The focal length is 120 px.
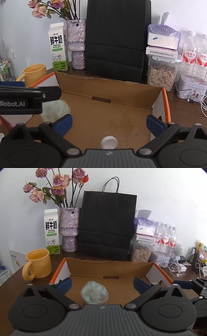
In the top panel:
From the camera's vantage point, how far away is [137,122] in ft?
0.874

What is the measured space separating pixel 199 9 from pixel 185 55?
0.685 feet

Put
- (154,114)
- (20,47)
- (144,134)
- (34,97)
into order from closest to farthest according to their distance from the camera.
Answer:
(34,97) < (144,134) < (154,114) < (20,47)

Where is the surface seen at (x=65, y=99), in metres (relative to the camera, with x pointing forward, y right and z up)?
(0.356, -0.115, -0.045)

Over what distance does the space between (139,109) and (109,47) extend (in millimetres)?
260

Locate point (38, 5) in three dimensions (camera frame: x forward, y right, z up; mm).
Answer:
(411, -297, 355)

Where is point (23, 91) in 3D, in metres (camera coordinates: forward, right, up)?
(0.098, -0.076, -0.007)

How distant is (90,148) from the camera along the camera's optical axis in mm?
213

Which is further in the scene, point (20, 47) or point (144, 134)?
point (20, 47)

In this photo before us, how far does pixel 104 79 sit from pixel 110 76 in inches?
7.03

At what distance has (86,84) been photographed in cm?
34.5

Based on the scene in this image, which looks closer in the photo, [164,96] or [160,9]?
[164,96]

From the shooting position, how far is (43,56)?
897 millimetres

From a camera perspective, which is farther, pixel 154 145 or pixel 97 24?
pixel 97 24

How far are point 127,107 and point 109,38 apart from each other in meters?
0.265

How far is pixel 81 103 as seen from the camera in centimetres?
34.0

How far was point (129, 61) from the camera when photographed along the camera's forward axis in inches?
16.70

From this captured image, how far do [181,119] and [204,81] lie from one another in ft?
0.631

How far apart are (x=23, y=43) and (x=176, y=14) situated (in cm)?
129.5

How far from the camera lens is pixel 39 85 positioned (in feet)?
1.026

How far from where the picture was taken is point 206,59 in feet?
1.050

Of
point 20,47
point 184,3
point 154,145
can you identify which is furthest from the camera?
point 20,47

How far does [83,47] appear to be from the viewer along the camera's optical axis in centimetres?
52.3
